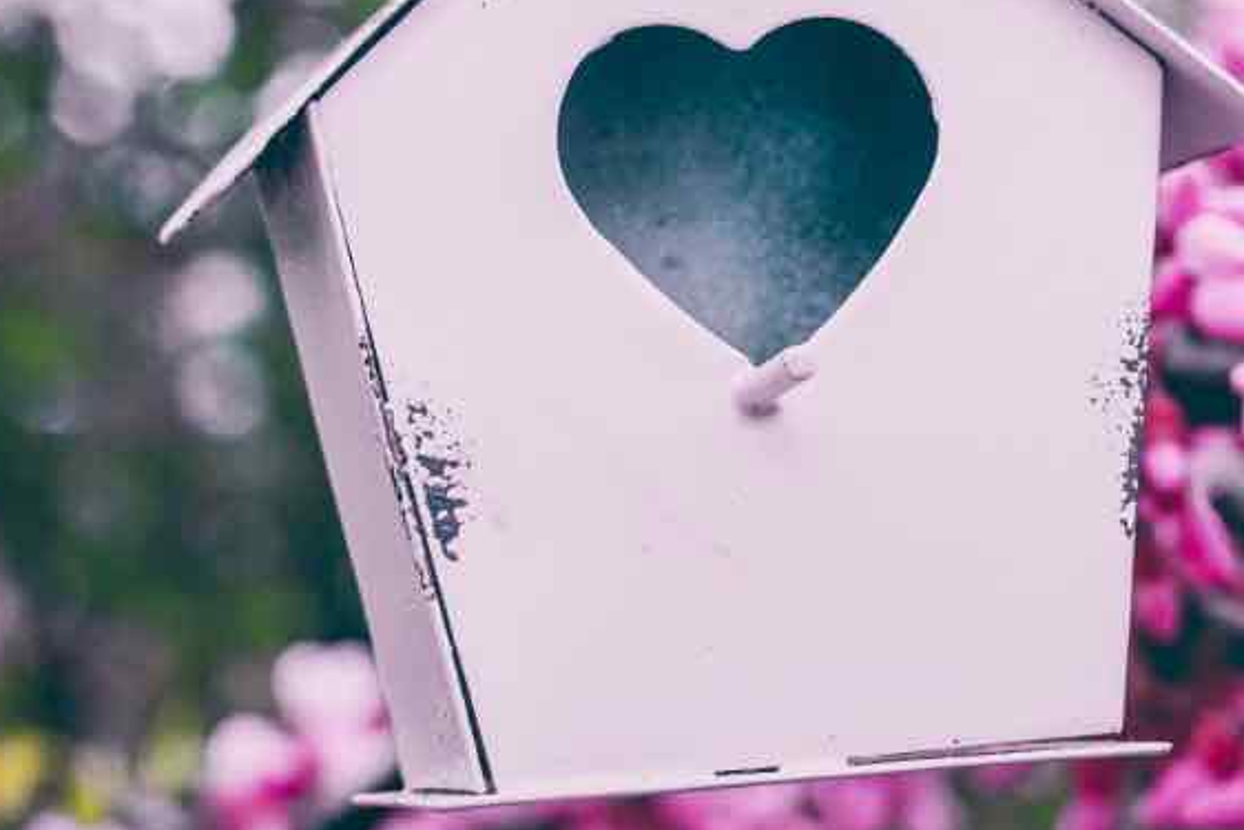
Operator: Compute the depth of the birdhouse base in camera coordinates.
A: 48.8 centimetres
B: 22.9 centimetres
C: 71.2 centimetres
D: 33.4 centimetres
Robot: B
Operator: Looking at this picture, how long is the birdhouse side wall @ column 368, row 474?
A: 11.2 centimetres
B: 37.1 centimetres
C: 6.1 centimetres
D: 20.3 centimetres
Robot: C
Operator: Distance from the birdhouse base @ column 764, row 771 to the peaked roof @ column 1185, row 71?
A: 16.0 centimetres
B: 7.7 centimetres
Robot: B
